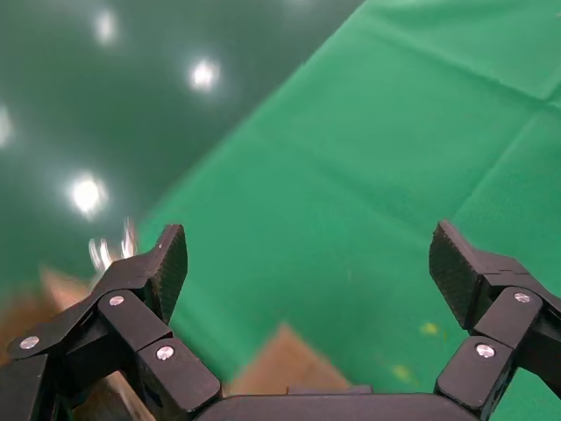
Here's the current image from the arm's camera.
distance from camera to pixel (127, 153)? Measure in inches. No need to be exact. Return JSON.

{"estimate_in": 19}

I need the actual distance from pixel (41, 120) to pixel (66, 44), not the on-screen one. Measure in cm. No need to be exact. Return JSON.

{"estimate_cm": 13}

